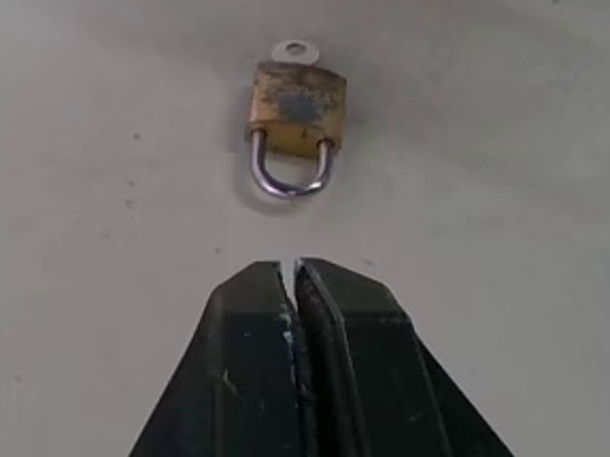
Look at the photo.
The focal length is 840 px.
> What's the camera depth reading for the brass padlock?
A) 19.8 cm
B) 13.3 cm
A
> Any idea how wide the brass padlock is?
2.2 cm
